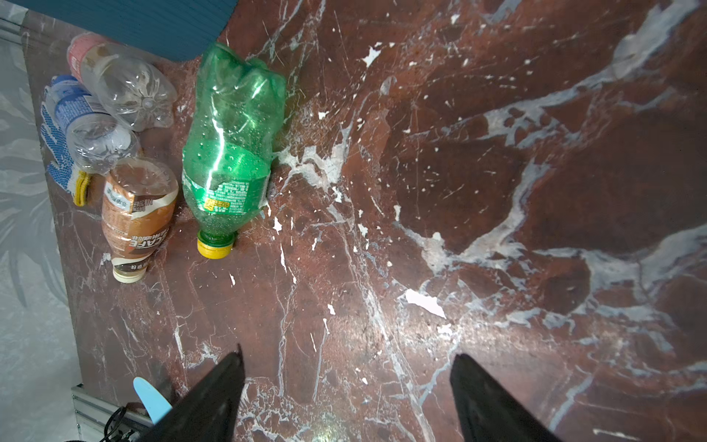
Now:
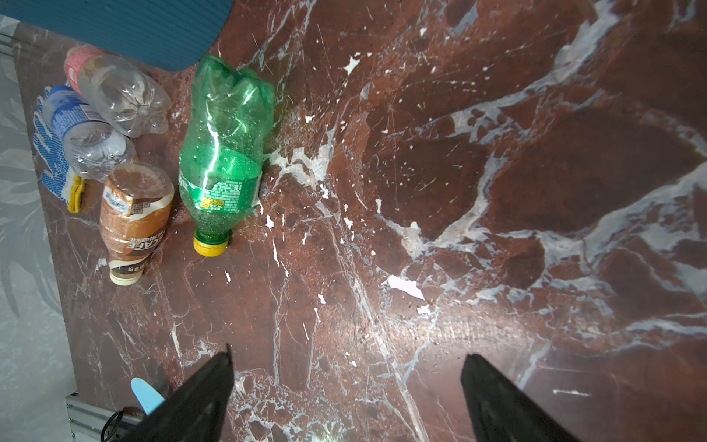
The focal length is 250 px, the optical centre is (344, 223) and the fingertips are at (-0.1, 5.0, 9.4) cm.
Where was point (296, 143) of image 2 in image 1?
[308, 141]
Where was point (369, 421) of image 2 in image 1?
out of view
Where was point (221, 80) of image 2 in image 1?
[228, 71]
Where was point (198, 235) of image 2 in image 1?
[202, 236]
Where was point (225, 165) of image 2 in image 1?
[231, 164]
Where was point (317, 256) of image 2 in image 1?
[327, 264]
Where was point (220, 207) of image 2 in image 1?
[225, 209]
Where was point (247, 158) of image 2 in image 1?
[254, 156]
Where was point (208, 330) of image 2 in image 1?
[211, 333]
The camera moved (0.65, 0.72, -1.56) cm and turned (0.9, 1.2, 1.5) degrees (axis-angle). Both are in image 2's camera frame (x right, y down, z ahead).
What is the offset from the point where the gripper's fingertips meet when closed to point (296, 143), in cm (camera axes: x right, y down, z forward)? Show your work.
In image 1: (308, 141)
Lens distortion: small
Without the rotation = (308, 141) rotated by (-0.9, -1.2, -1.5) degrees = (301, 146)
Shift in x = 301 - 296 = 5 px, too small to triangulate
Depth ≈ 21.4 cm
Right of the camera ≈ -4.1 cm
Down from the camera ≈ -6.4 cm
From the fingertips = (right, down, depth) - fingertips = (-4.1, -6.4, 21.4) - (-0.1, 5.0, 9.4) = (-4.0, -11.4, 12.0) cm
Would the fingertips close on that exact spot? no
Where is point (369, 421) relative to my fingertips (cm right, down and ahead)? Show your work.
In image 1: out of view, so can't triangulate
Depth ≈ 20.4 cm
Right of the camera ≈ 2.1 cm
Down from the camera ≈ 15.2 cm
From the fingertips = (right, down, depth) - fingertips = (2.1, 15.2, 20.4) - (-0.1, 5.0, 9.4) = (2.2, 10.2, 11.0) cm
Would the fingertips close on that exact spot? no
